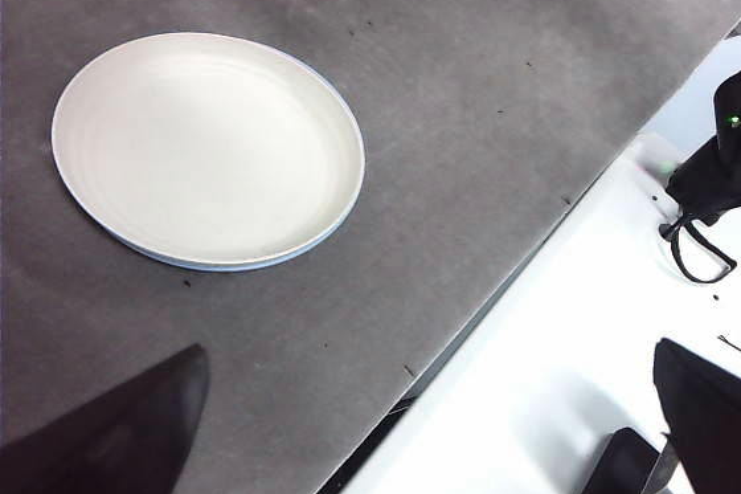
Prompt: Tell me how far the end effector's fingertips are from the white plate at <213, 152>.
Response: around 37.1 centimeters

